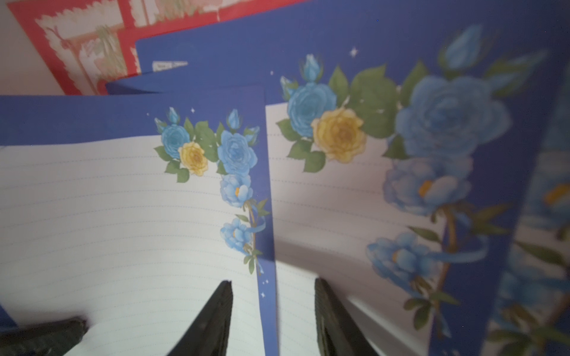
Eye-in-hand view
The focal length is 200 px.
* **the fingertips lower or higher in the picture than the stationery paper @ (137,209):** lower
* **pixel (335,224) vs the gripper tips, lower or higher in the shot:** higher
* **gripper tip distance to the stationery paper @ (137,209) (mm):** 99
